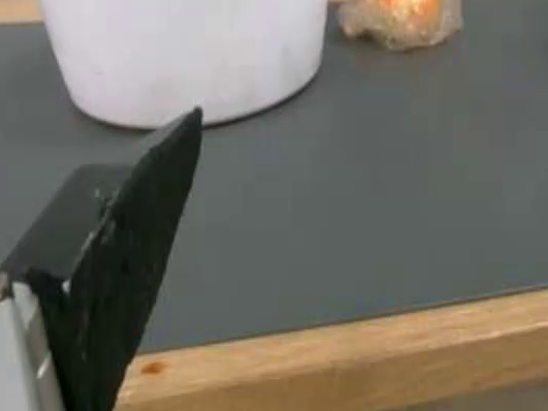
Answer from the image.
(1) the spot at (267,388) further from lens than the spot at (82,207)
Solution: yes
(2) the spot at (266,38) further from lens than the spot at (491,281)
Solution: yes
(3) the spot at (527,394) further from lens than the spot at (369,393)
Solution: yes
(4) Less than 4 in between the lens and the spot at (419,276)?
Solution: no
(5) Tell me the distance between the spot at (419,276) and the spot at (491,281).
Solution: approx 1.2 in
